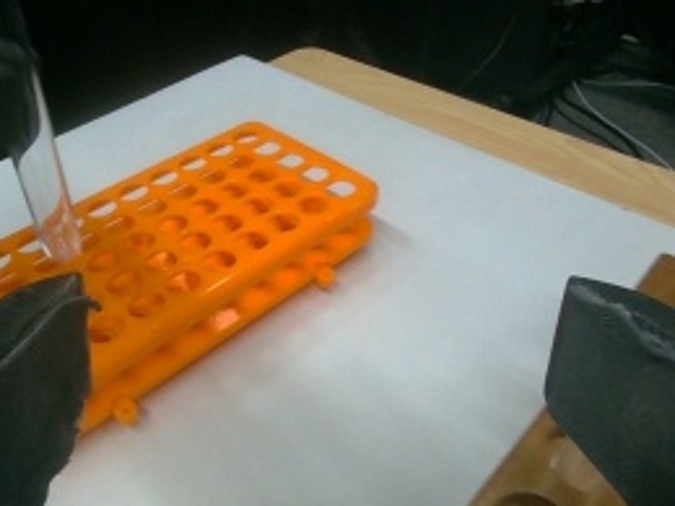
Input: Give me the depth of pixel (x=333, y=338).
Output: 0.315 meters
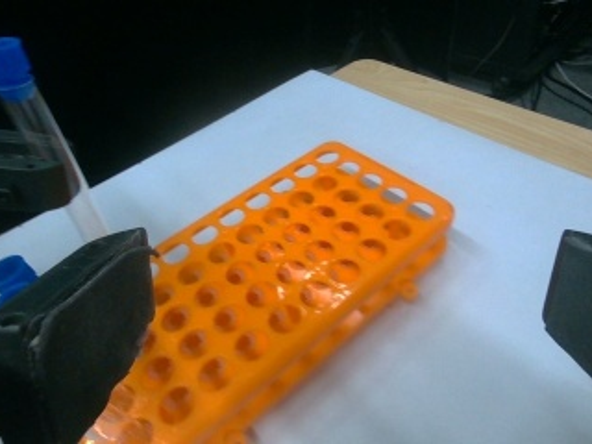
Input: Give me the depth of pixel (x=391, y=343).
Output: 0.250 meters
